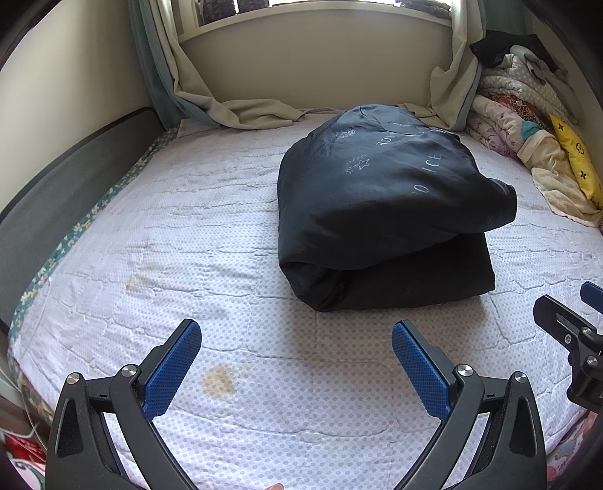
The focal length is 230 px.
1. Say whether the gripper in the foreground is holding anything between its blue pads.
no, it's empty
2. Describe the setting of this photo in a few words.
a bed by a curtained window
3. Depth to the folded dark garment at (x=381, y=211), please.
15.6 cm
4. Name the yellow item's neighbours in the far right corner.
a pile of folded fabrics
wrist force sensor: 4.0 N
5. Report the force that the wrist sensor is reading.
4.0 N
